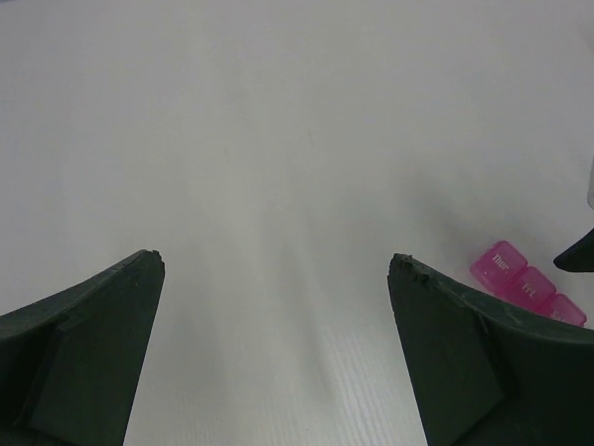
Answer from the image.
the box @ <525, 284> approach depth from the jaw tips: 0.071 metres
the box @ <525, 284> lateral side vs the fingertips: right
